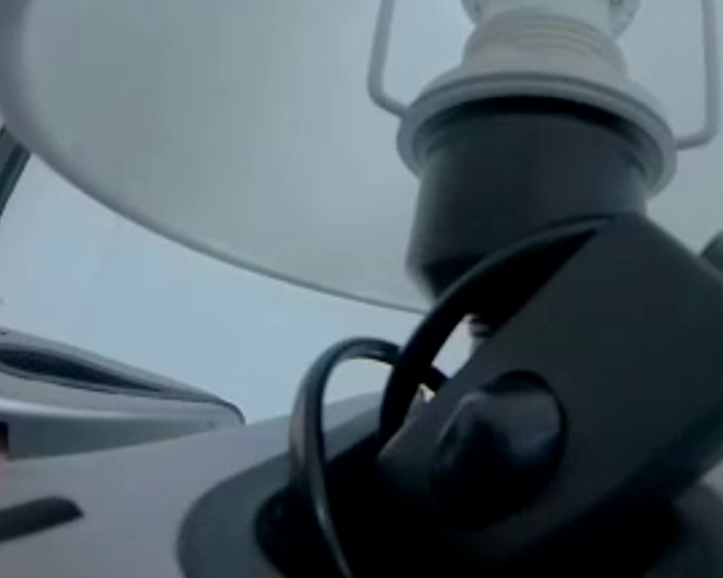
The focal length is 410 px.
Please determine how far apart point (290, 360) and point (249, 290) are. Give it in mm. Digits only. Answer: 180
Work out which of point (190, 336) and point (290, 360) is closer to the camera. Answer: point (190, 336)
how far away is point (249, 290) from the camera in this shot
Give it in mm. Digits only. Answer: 809
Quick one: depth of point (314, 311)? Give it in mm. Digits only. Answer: 918
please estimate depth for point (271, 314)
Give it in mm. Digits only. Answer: 851
